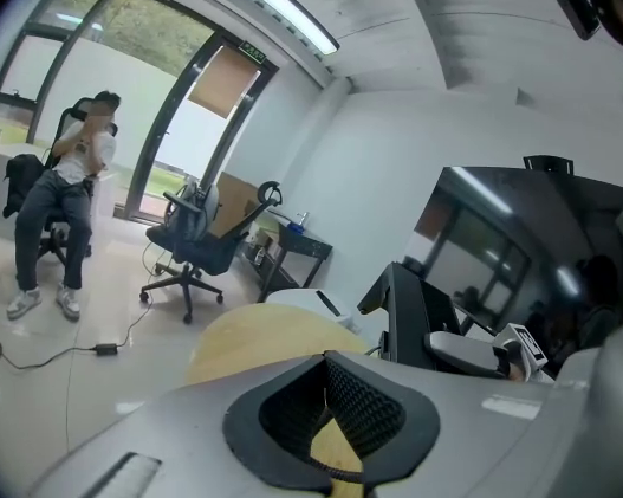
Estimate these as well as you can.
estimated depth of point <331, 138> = 5.9 feet.
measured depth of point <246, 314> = 1.4 feet.
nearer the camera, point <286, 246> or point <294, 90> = Point <286, 246>.
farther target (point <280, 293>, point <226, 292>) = Point <226, 292>.
